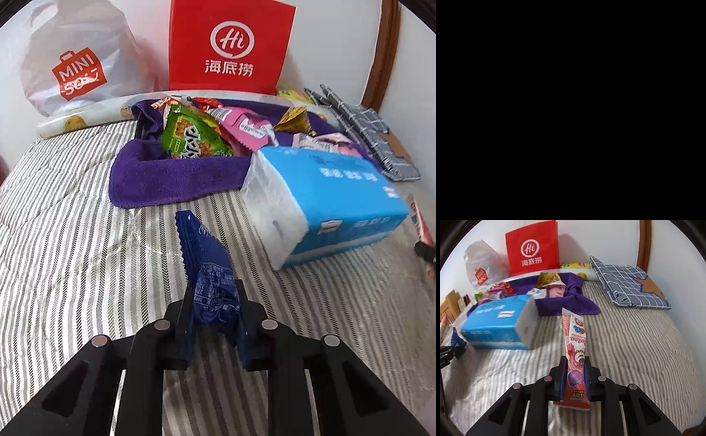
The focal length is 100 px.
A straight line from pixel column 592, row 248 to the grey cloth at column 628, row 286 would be 321 millimeters long.
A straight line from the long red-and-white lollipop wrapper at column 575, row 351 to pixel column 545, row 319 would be 119 millimeters long.
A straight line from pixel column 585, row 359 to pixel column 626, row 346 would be 90 millimeters long.
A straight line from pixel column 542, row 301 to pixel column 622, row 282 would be 269 millimeters long.
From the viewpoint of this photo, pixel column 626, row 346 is 154 millimeters away.
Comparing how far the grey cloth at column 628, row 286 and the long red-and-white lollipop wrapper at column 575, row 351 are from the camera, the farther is the grey cloth.
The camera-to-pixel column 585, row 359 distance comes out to 106 millimeters.
